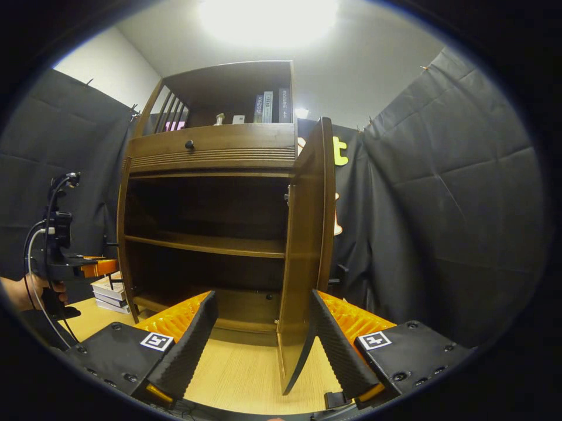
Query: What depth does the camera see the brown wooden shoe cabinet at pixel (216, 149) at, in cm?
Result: I'd estimate 47 centimeters.
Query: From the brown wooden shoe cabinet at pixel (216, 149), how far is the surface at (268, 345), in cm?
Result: About 73 centimeters.
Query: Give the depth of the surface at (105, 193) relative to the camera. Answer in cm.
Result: Approximately 82 centimeters.
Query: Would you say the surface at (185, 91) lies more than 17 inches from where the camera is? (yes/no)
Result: Yes
